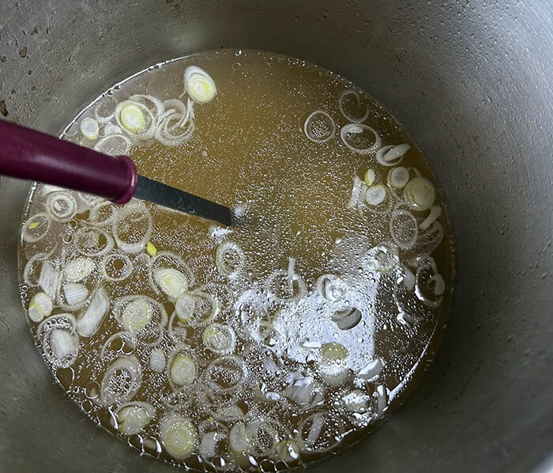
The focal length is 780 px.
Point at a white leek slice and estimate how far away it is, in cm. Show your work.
Location: (93, 314)
Endpoints: (82, 335), (105, 293)
Apparent size = sqrt((105 - 82)^2 + (335 - 293)^2) = 48 px
Physical size ≈ 2.4 cm
Depth = focal length * physical size / apparent size = 780 * 2.4 / 48 = 39.0 cm
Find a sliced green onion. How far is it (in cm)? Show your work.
Location: (132, 227)
Endpoints: (129, 253), (136, 200)
Apparent size = sqrt((136 - 129)^2 + (253 - 200)^2) = 53 px
Physical size ≈ 2.6 cm
Depth = focal length * physical size / apparent size = 780 * 2.6 / 53 = 38.3 cm
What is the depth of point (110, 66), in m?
0.400
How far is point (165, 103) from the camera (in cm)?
40.1
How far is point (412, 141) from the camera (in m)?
0.405
